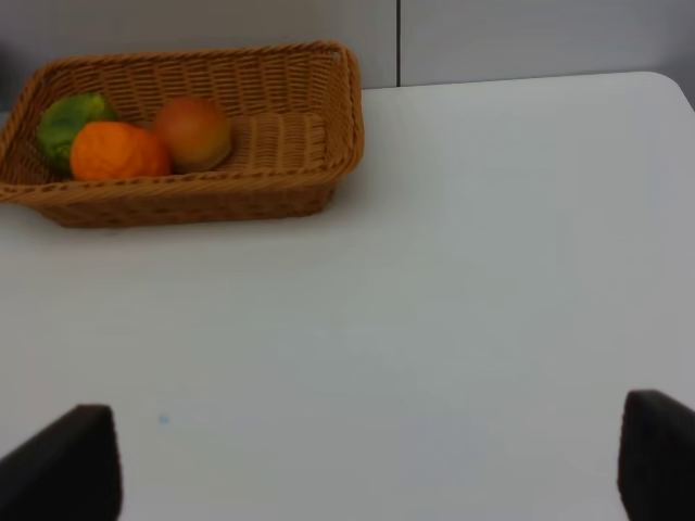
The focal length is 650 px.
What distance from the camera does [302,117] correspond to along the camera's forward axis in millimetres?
631

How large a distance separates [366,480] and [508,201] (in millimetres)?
266

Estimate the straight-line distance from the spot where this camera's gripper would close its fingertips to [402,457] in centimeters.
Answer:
28.9

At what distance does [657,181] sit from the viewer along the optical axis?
0.54m

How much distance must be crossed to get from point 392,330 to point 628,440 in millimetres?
345

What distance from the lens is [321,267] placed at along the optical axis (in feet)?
1.66

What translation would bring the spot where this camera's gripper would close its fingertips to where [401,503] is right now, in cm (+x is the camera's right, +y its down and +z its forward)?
(2.7, 10.5, 25.7)

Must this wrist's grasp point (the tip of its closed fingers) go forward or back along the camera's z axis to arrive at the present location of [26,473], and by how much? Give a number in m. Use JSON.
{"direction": "back", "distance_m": 0.028}

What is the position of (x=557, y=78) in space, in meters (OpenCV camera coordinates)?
(0.211, -0.186, 0.657)

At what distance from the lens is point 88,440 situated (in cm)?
10.7

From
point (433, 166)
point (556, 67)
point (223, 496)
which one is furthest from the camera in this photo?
point (556, 67)

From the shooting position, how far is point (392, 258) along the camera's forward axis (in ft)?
1.66

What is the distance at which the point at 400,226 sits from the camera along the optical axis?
20.89 inches

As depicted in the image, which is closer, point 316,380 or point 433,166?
point 316,380

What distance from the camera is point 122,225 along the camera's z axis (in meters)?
0.54

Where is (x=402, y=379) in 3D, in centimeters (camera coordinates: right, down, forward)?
(3.8, 7.5, 43.2)

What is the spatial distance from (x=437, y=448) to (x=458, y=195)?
0.762 feet

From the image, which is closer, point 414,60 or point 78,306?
point 78,306

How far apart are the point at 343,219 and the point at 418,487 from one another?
0.23m

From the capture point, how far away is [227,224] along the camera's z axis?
0.55 m

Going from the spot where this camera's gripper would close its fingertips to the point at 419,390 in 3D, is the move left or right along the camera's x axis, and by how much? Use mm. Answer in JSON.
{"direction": "right", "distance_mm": 44}

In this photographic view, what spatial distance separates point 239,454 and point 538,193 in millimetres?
318

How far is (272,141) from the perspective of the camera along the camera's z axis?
609 millimetres

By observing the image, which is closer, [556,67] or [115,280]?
[115,280]

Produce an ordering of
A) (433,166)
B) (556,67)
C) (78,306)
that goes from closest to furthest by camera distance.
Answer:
1. (78,306)
2. (433,166)
3. (556,67)

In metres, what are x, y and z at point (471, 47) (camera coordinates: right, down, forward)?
(0.122, -0.210, 0.634)

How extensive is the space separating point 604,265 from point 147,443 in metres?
0.34
